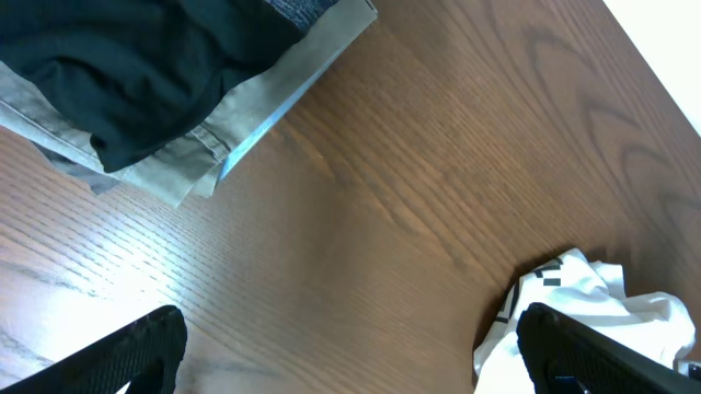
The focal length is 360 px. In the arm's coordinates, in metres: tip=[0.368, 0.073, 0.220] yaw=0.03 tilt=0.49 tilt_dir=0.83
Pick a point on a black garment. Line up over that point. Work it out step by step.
Black garment: pixel (135, 64)
Spot straight below the gripper: (260, 207)
Offset right in the picture ≈ -0.075 m
Offset up in the picture ≈ 0.096 m
Picture right, in the arm's axes = (cos(yaw), sin(yaw)) = (cos(0.03), sin(0.03)) = (1.000, 0.030)
Picture up, in the arm's axes = (-sin(yaw), cos(yaw)) = (-0.030, 1.000)
Move = offset right × picture right + offset up × picture up = -0.075 × (1.000, 0.030) + 0.096 × (-0.030, 1.000) = (-0.078, 0.094) m
New position = tip + move = (0.368, 0.073) + (-0.078, 0.094) = (0.290, 0.167) m
Length of the move = √((-0.078)² + 0.094²) = 0.122 m
Lined up already (within 0.02 m)? 0.122 ≥ 0.02, so no
